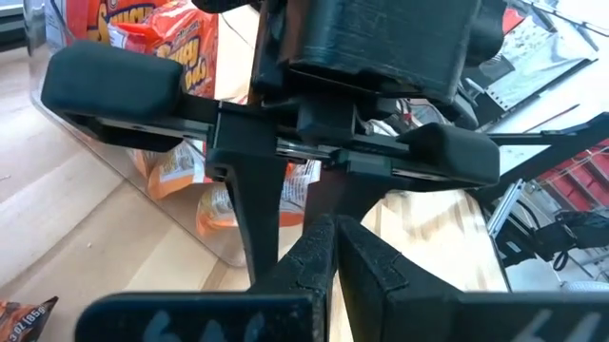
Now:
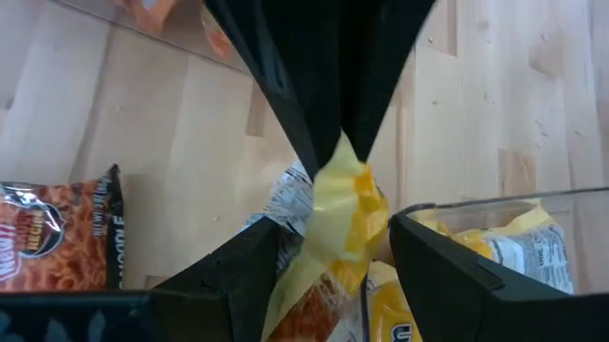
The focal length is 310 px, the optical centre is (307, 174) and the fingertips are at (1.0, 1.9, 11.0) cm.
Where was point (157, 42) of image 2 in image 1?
[152, 205]
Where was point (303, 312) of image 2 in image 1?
out of view
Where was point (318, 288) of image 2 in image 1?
out of view
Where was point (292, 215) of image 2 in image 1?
out of view
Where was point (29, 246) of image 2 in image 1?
out of view
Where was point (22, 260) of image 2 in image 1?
out of view
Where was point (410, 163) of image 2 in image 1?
out of view
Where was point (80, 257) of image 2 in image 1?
out of view
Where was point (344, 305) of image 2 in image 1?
out of view
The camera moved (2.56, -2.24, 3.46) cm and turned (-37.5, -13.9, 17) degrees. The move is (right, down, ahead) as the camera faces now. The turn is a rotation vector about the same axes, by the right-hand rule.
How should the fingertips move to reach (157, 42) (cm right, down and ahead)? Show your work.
Match in image 1: (152, 205)
Lens distortion: small
With the camera's turn undone = (152, 205) rotated by (37.5, 13.9, -17) degrees = (211, 30)
Disparity in x = 211 - 157 = 54 px
Pixels from centre = 211 - 307 = -96 px
Depth = (focal length * move right - pixels from centre * move ahead) / disparity = (310 * 2.56 - (-96) * 3.46) / 54 = (793.6 - (-332.16)) / 54 = 1125.76 / 54 = 20.8 cm
Right of the camera = (x - centre x) * depth / focal length = (157 - 307) * 20.8 / 310 = -10.1 cm
Down from the camera = (y - centre y) * depth / focal length = (42 - 174) * 20.8 / 310 = -8.9 cm
Offset = (right, down, depth) - fingertips = (-10.1, -8.9, 20.8) - (1.0, 1.9, 11.0) = (-11.1, -10.8, 9.8) cm
Would closing now pinch that exact spot? no
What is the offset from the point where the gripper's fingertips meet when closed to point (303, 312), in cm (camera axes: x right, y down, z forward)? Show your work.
Match in image 1: out of view, so can't triangulate
Estimated depth ≈ 9.3 cm
Right of the camera = (x - centre x) * depth / focal length = (303 - 307) * 9.3 / 310 = -0.1 cm
Down from the camera = (y - centre y) * depth / focal length = (312 - 174) * 9.3 / 310 = 4.1 cm
Offset = (right, down, depth) - fingertips = (-0.1, 4.1, 9.3) - (1.0, 1.9, 11.0) = (-1.1, 2.2, -1.7) cm
Would closing now pinch that exact spot? maybe
